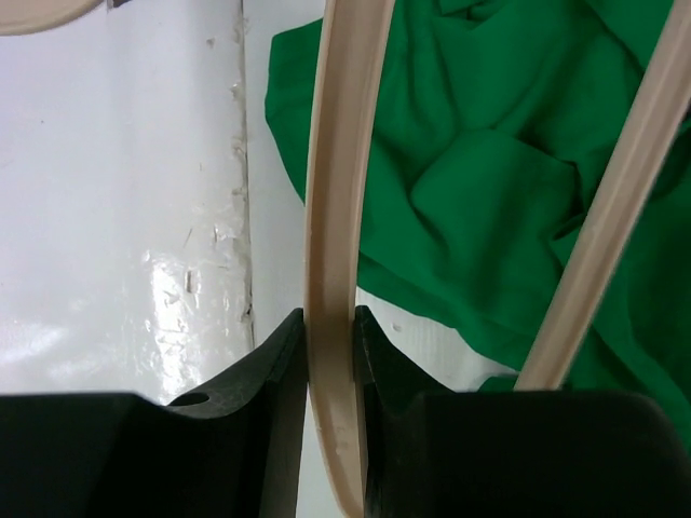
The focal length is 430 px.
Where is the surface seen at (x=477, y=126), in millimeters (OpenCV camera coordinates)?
(73, -76, 240)

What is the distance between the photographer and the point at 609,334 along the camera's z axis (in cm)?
21.4

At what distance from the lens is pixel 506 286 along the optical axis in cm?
25.2

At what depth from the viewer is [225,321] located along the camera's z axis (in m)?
0.349

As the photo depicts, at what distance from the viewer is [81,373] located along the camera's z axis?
0.403 meters

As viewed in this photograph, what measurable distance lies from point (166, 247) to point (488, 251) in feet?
0.858

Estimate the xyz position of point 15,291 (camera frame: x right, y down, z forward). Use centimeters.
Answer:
(-33.2, 3.0, 42.2)

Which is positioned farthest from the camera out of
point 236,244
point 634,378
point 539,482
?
point 236,244

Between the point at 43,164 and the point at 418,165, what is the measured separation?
0.356 meters

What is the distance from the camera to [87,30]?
1.221 ft

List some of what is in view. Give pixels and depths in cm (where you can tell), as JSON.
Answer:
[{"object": "t-shirt", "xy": [486, 195], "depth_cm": 23.5}, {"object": "hanger", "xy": [340, 215]}]

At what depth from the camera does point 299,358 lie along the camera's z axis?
0.317 feet

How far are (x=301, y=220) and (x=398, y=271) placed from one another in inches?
3.73

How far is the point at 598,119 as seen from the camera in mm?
207

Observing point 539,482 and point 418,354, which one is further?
point 418,354

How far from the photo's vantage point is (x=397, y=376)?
0.086 meters

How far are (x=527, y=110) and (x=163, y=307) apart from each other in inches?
12.39

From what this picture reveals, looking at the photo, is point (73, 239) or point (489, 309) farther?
point (73, 239)
